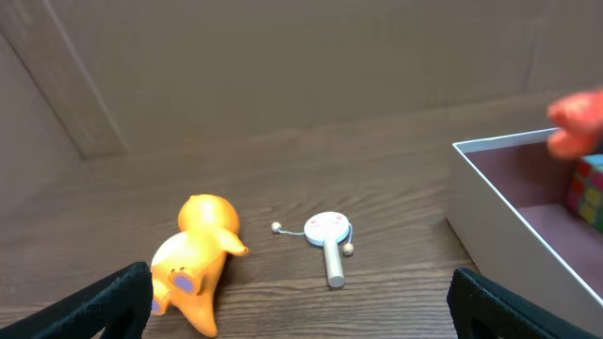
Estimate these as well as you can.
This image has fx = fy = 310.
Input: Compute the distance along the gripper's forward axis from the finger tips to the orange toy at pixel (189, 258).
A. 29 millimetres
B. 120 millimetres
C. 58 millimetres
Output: B
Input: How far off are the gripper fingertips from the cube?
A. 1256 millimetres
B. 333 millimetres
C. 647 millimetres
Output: B
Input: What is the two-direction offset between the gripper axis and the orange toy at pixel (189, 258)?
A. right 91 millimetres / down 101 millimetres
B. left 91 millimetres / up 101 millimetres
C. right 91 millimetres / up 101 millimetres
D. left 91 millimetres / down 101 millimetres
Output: D
